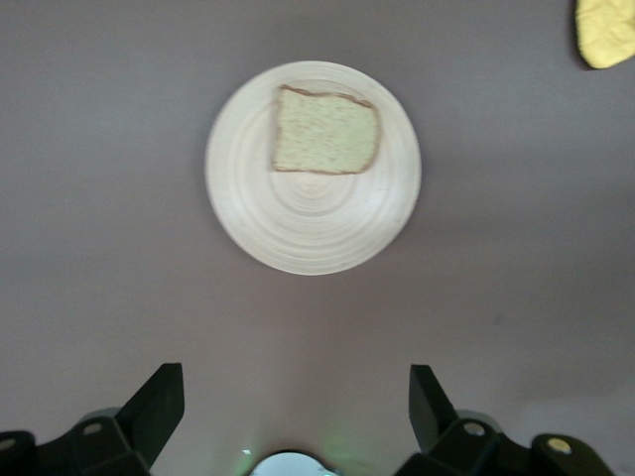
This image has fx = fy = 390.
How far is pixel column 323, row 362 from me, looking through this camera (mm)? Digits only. 676
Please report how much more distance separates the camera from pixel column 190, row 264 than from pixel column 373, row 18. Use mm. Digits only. 85
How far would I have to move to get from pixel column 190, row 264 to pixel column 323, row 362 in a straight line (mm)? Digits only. 285
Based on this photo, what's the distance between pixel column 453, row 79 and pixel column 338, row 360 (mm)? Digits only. 489
